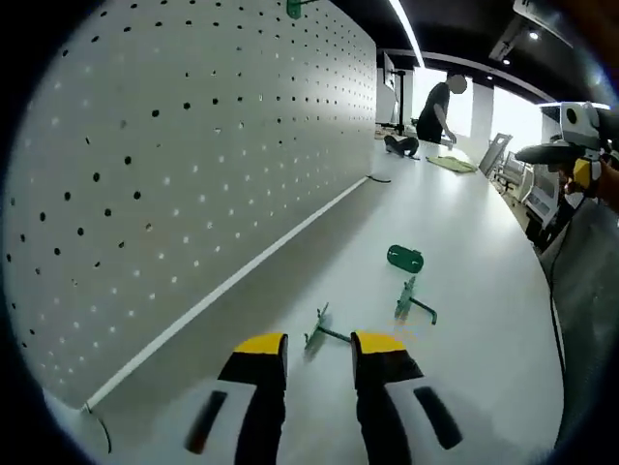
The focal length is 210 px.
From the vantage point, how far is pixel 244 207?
191 mm

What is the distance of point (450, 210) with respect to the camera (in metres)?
0.349

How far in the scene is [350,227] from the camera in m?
0.298

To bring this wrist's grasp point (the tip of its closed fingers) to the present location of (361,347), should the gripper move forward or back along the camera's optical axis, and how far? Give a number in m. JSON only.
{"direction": "back", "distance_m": 0.034}

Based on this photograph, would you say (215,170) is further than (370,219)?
No

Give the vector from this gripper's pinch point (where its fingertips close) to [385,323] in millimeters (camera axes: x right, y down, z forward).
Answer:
(64, 26, 40)

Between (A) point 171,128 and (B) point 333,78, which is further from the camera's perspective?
(B) point 333,78

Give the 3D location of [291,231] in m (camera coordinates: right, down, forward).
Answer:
(-0.033, -0.009, 0.275)

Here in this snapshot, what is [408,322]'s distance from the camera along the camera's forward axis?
16.2 centimetres

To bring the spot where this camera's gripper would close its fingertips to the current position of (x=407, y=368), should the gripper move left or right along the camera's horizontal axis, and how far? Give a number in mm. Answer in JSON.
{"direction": "right", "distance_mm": 42}

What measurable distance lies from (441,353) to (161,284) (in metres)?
0.242

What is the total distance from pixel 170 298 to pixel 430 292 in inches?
10.01

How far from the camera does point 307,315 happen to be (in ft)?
0.574

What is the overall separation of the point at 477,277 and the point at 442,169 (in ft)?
2.018

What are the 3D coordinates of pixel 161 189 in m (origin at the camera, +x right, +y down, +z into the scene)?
(-0.111, -0.034, 0.112)

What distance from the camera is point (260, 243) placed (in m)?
0.228

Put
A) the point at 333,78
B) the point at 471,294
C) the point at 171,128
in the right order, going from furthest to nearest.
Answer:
1. the point at 333,78
2. the point at 471,294
3. the point at 171,128

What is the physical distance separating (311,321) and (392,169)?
22.01 inches

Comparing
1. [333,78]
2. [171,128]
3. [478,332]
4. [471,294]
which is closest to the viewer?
[171,128]

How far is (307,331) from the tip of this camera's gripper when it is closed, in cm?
4.7

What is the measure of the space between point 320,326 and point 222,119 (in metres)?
0.188

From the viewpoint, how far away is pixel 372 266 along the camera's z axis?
0.743ft

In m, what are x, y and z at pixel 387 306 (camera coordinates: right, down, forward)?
(0.068, 0.066, 0.180)

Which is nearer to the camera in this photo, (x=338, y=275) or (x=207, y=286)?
(x=207, y=286)

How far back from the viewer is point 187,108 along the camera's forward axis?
0.341 ft

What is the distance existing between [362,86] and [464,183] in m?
0.458

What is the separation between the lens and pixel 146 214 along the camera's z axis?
10.7 cm
